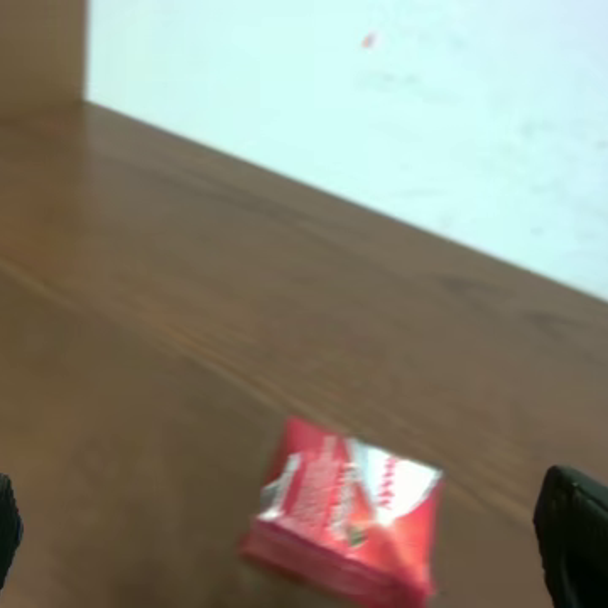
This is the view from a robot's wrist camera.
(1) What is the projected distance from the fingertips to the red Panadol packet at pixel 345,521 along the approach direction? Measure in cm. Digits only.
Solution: 11.0
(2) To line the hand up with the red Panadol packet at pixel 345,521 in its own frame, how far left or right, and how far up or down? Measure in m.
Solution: right by 0.037 / down by 0.126
